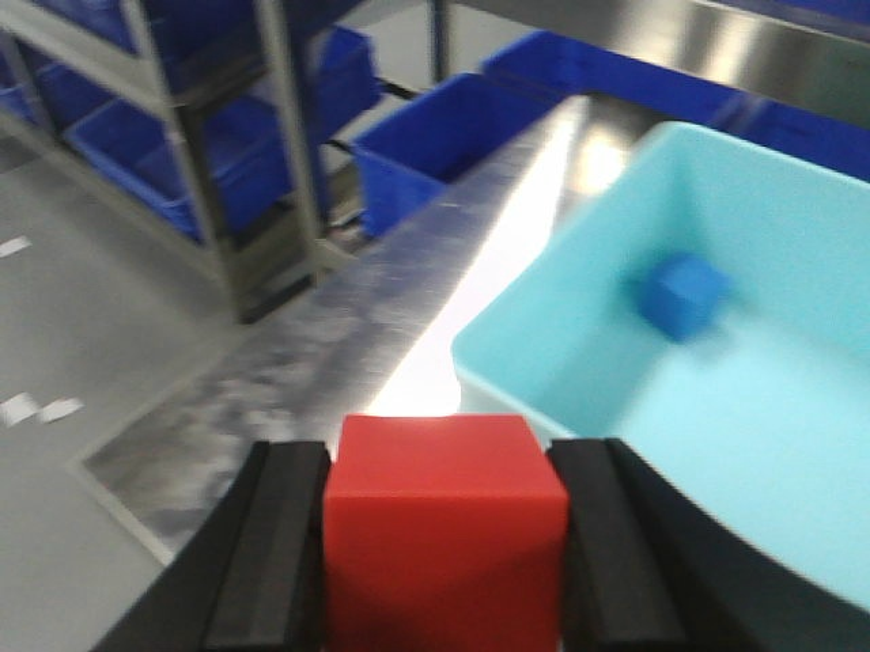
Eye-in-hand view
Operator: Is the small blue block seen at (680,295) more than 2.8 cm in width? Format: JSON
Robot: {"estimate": true}
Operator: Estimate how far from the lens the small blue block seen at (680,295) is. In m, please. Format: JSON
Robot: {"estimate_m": 0.395}
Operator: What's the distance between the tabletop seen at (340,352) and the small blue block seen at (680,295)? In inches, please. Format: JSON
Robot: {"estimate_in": 8.0}
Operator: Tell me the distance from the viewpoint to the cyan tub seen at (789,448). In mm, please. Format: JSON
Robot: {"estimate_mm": 360}
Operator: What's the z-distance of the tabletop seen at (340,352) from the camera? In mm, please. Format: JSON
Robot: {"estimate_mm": 411}
